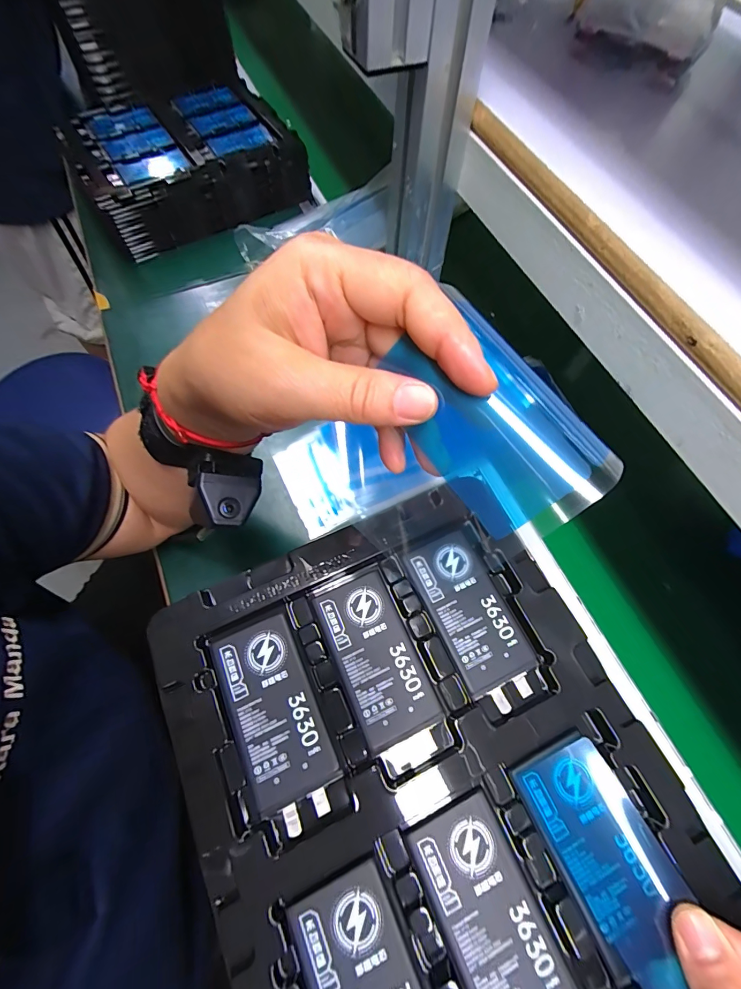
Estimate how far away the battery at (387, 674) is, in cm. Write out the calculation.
Endpoints: (340, 581), (409, 737)
Physical span ≈ 9.2 cm
Span in the image = √((409 - 340)² + (737 - 581)²) = 171 px
Focal length ≈ 400 px
Distance from the camera = focal length · physical span / span in the image = 400 · 9.2 / 171 = 21.5 cm
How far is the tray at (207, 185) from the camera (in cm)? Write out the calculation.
Endpoints: (88, 203), (294, 131)
Physical span ≈ 29.6 cm
Span in the image = √((294 - 88)² + (203 - 131)²) = 218 px
Distance from the camera = focal length · physical span / span in the image = 400 · 29.6 / 218 = 54.3 cm
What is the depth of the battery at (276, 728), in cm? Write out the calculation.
Endpoints: (240, 630), (302, 797)
Physical span ≈ 9.2 cm
Span in the image = √((302 - 240)² + (797 - 630)²) = 178 px
Distance from the camera = focal length · physical span / span in the image = 400 · 9.2 / 178 = 20.7 cm
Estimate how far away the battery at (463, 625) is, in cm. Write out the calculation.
Endpoints: (435, 541), (506, 682)
Physical span ≈ 9.0 cm
Span in the image = √((506 - 435)² + (682 - 541)²) = 158 px
Distance from the camera = focal length · physical span / span in the image = 400 · 9.0 / 158 = 22.8 cm
